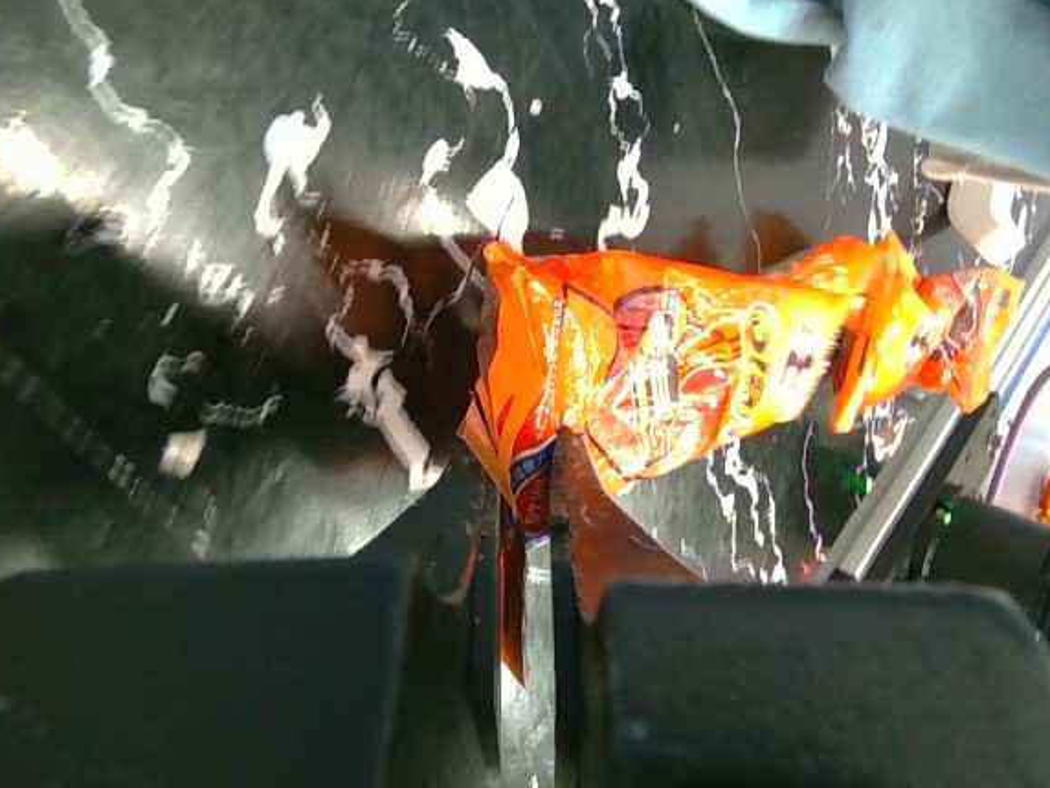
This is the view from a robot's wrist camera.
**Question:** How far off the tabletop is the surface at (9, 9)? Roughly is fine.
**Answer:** 0 mm

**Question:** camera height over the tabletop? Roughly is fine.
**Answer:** 125 mm

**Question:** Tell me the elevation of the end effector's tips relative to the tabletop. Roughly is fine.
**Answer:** 23 mm

